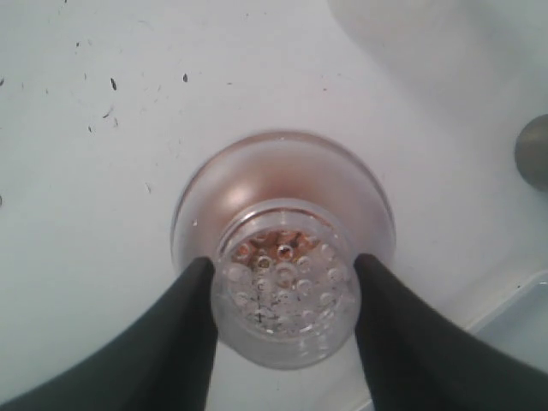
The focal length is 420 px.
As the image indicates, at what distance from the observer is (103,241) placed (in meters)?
0.31

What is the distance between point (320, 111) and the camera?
313 millimetres

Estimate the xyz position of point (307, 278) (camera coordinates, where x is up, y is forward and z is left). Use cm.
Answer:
(-2.3, 10.4, -0.9)

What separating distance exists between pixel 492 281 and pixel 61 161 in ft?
1.10

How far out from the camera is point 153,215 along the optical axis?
0.31 meters

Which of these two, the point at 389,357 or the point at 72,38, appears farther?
the point at 72,38

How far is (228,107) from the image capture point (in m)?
0.31

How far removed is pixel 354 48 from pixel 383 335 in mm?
260

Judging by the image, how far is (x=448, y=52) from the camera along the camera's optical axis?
318 mm

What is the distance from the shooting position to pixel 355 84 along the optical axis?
0.31 meters

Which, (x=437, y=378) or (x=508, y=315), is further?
(x=508, y=315)

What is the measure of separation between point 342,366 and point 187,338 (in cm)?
3.8

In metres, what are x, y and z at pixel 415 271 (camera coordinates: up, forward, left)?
(-0.065, 0.324, -0.109)

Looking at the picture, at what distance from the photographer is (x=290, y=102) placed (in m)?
0.31

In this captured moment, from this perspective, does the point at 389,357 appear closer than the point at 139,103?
Yes

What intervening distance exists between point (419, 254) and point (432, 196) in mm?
45

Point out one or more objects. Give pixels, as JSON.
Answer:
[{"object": "cap", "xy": [284, 295]}]

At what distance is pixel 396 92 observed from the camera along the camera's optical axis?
31.6cm
